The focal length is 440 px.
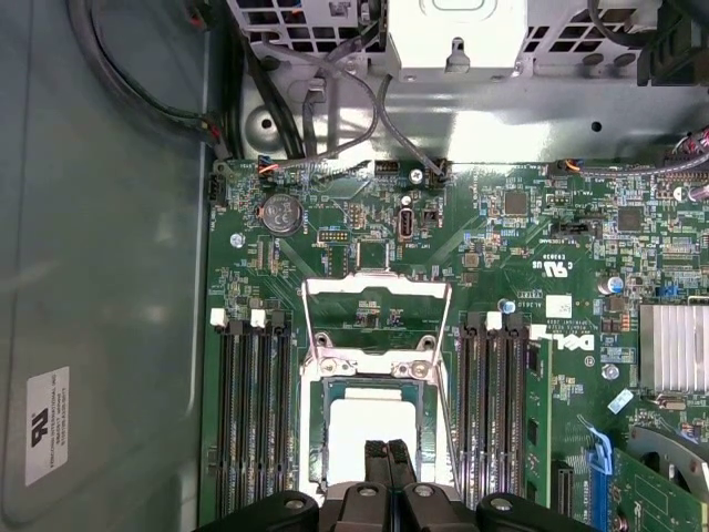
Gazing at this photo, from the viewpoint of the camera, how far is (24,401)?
117mm

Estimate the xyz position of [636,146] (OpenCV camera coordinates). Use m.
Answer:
(0.156, -0.069, 0.239)

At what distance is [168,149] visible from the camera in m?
0.20

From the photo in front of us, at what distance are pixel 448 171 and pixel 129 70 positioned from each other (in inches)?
5.94

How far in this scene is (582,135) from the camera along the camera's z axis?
0.24m

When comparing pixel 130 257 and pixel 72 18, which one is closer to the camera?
pixel 72 18

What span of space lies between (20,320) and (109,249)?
4.3 centimetres

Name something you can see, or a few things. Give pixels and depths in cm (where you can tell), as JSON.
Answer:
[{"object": "thin silver cpu cover", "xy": [377, 287]}, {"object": "silver square cpu", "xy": [372, 419], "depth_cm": 21.9}]

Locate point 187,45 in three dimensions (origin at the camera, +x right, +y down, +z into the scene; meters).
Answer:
(-0.080, -0.109, 0.210)

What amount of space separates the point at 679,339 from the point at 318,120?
21.8 cm

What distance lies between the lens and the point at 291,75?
0.833 feet

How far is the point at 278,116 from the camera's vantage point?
0.805 ft

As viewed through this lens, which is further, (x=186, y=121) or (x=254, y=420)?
(x=254, y=420)

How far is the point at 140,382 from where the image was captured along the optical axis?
17.7 cm

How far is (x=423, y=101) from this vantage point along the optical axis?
0.805ft

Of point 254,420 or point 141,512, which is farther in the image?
point 254,420

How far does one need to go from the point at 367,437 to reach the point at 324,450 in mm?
24

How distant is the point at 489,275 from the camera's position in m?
0.23
